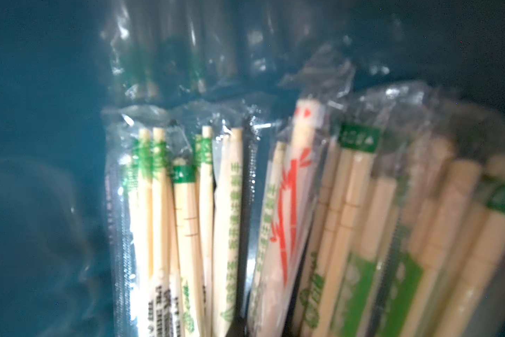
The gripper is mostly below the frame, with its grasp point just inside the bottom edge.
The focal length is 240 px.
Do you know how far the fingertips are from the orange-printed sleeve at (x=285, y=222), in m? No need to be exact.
0.05
